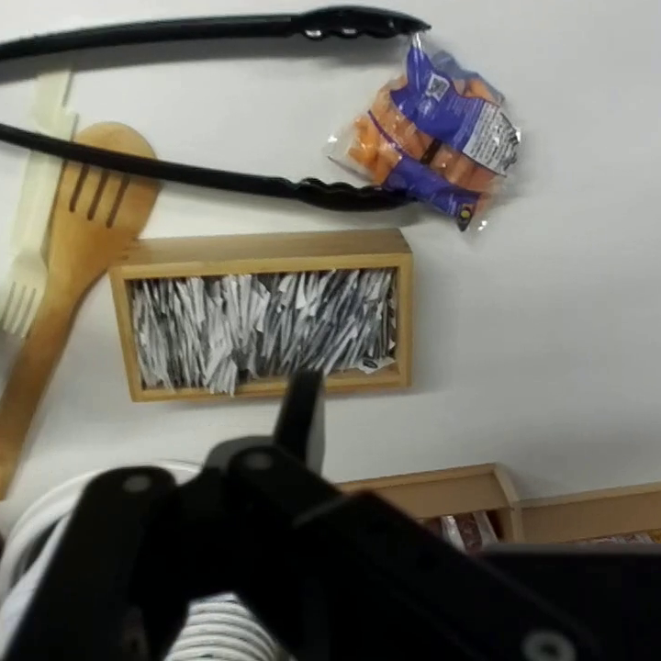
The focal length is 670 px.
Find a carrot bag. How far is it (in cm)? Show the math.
Position in the image: (431, 143)
Endpoints: (376, 96), (503, 183)
Span in the image = sqrt((503 - 376)**2 + (183 - 96)**2) = 154 px
Real span ~ 9.7 cm
Depth = focal length * real span / span in the image = 670 * 9.7 / 154 = 42.2 cm
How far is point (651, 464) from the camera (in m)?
0.554
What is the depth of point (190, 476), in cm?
51.0
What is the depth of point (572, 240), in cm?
47.4
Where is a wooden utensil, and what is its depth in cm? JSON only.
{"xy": [104, 200], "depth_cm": 43.2}
